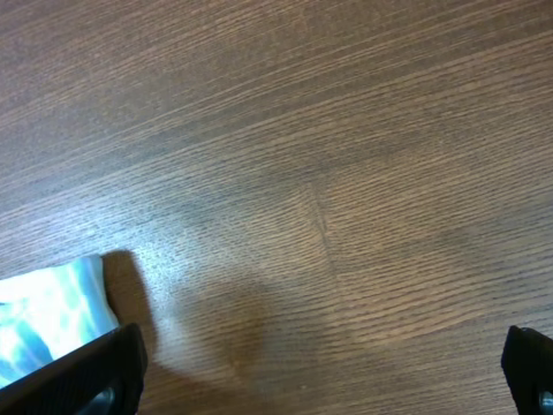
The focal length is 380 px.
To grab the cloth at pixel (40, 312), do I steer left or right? left
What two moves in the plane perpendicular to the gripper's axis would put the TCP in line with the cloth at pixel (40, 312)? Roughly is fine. left: 20 centimeters and down: 10 centimeters
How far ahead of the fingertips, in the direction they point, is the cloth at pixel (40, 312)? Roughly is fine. about 12 centimeters
